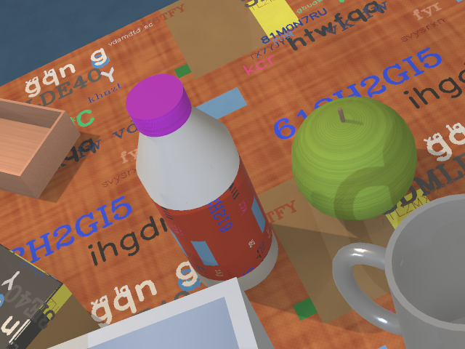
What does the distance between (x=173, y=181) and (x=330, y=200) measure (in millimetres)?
99

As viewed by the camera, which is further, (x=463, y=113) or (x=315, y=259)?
(x=463, y=113)

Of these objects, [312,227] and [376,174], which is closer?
[376,174]

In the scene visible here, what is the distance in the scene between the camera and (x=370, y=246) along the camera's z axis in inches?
15.12

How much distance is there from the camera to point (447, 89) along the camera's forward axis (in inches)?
21.84

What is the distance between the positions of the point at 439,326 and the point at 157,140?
6.47 inches

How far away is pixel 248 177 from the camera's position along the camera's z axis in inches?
18.29

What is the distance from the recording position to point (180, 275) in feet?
1.717

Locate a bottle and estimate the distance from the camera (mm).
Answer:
[200,185], 427 mm

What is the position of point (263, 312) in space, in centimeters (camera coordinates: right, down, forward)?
(1.8, 8.0, 49.0)

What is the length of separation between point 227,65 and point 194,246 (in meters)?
0.202

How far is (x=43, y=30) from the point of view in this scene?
2052mm

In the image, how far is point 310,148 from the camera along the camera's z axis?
47.5 cm

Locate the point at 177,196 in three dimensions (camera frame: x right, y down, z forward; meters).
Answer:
(-0.028, 0.011, 0.431)

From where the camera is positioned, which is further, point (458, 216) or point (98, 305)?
point (98, 305)

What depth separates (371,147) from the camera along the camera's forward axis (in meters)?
0.462

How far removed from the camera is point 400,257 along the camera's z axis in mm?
376

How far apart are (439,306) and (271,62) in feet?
0.821
